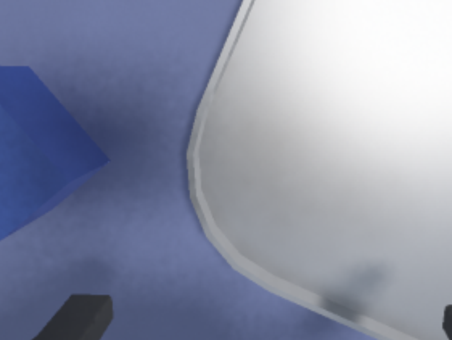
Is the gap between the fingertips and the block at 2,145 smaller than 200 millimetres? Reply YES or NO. YES
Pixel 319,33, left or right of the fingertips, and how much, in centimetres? I'd say 1.2 centimetres right.
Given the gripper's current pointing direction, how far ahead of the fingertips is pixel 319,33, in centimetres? Pixel 319,33 is 5.0 centimetres ahead.
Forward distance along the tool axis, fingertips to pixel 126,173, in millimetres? About 51 millimetres.
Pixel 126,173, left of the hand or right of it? My answer: left.
